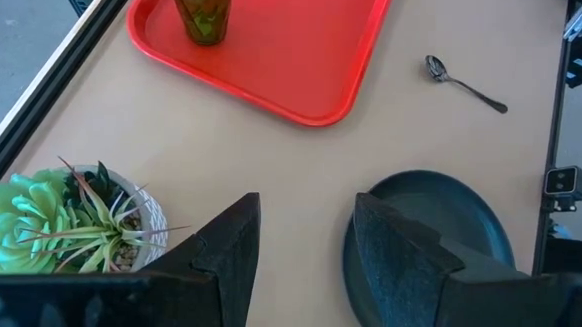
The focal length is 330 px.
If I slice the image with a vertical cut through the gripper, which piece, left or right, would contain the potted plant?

left

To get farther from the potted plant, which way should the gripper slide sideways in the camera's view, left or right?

right

